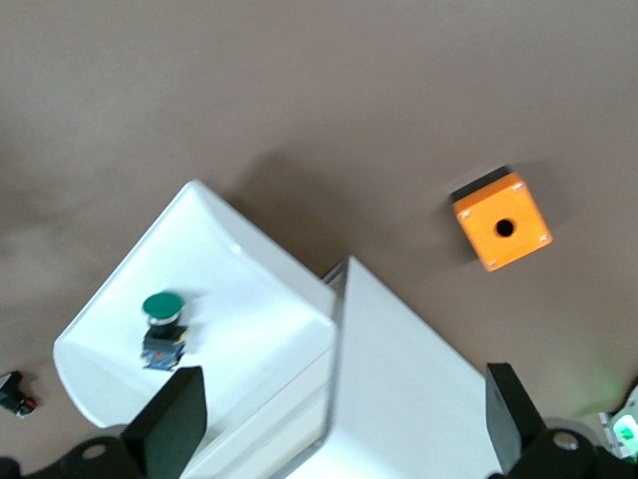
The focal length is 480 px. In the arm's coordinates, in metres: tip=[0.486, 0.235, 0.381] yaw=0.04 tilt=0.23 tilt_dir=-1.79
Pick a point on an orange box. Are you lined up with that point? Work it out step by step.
Orange box: at (499, 215)
Going straight down, the gripper lands at: (383, 138)
Offset right in the image ≈ 0.119 m
Offset up in the image ≈ -0.067 m
Image right, in the arm's axes = (cos(yaw), sin(yaw)) = (cos(0.04), sin(0.04)) = (0.999, 0.040)
Image up, in the arm's axes = (-sin(yaw), cos(yaw)) = (-0.040, 0.999)
Move = offset right * image right + offset up * image up = 0.119 * (0.999, 0.040) + (-0.067) * (-0.040, 0.999) = (0.122, -0.062) m
New position = tip + move = (0.486, 0.235) + (0.122, -0.062) = (0.608, 0.173) m
Distance to move = sqrt(0.122^2 + (-0.062)^2) = 0.137 m
Lined up (within 0.02 m)? 0.137 >= 0.02, so no
